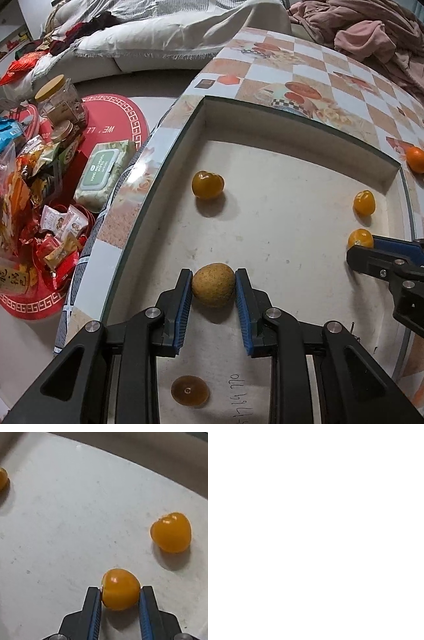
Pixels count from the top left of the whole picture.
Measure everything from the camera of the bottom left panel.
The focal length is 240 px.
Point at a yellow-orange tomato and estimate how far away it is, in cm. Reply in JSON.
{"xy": [120, 589], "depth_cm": 11.1}
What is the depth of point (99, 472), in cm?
15.6
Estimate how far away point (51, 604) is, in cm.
14.0
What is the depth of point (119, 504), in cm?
14.7
